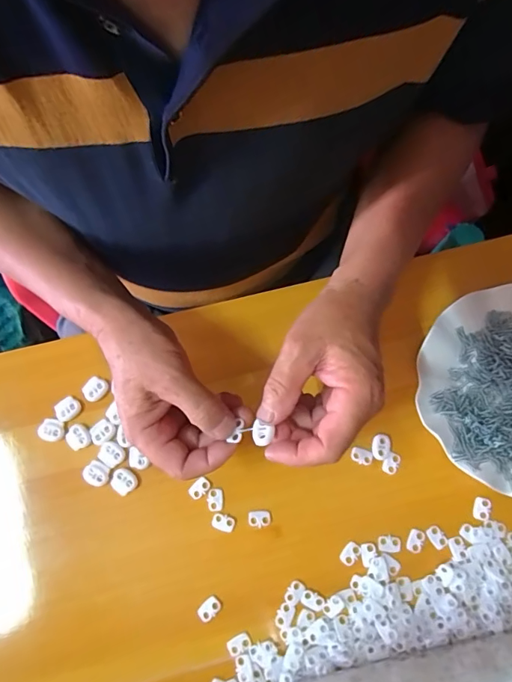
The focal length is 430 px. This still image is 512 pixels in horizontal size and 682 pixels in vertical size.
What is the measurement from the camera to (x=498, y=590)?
354 mm

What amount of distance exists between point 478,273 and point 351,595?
1.035ft

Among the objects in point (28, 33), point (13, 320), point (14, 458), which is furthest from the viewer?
point (13, 320)

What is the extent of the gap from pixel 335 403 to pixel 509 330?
0.733 feet

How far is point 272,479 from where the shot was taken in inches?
15.24

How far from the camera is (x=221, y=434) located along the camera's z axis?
12.12 inches

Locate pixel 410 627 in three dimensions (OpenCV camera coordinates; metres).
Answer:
(0.125, 0.231, 0.347)

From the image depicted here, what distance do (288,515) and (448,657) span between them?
161 millimetres

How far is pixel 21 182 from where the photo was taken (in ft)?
0.958

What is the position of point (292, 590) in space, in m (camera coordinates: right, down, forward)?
(0.030, 0.207, 0.358)

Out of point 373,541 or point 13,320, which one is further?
point 13,320

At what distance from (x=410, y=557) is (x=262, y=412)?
0.195m

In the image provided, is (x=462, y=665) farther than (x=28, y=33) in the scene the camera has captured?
Yes

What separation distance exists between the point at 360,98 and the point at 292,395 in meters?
0.187

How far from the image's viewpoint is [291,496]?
1.255 feet

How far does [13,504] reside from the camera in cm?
39.8

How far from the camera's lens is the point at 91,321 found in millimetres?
323

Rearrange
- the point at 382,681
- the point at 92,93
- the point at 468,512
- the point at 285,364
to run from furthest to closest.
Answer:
1. the point at 468,512
2. the point at 382,681
3. the point at 285,364
4. the point at 92,93

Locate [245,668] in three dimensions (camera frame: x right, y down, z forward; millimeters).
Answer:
(-8, 260, 342)

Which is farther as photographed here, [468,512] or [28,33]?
[468,512]

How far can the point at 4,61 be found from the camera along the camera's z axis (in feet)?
0.675

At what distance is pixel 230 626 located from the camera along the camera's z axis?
1.154ft

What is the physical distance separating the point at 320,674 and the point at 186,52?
1.404 ft
